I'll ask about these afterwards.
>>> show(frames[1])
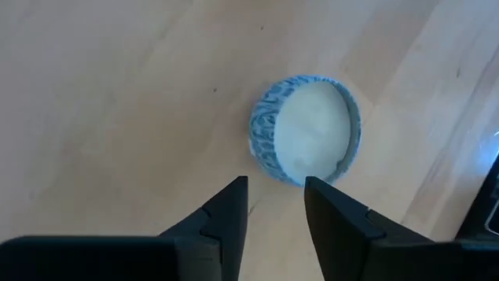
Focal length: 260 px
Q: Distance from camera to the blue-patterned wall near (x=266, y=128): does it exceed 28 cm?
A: no
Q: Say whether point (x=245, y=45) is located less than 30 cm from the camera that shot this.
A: yes
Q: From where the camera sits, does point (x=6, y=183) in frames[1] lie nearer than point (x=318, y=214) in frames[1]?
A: no
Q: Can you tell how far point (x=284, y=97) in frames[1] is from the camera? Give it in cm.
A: Its depth is about 13.3 cm.
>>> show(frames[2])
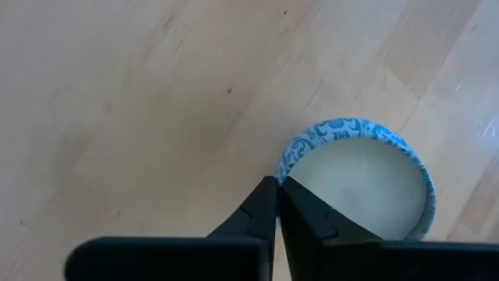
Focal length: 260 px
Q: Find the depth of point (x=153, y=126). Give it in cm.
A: It's 11.6 cm away.
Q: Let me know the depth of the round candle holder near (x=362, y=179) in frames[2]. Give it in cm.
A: Its depth is about 11.1 cm.
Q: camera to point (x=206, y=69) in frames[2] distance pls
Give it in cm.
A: I'd say 12.1 cm.
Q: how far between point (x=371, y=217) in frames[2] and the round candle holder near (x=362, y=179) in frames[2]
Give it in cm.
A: I'd say 1.8 cm.
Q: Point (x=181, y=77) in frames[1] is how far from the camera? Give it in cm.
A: Estimated at 14.1 cm.
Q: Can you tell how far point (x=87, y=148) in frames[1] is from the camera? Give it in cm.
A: Somewhere near 12.7 cm.
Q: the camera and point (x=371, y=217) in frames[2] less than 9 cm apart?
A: no
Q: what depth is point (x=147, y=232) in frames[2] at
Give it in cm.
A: Approximately 12.2 cm.
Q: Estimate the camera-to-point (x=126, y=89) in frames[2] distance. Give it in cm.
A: I'd say 11.0 cm.
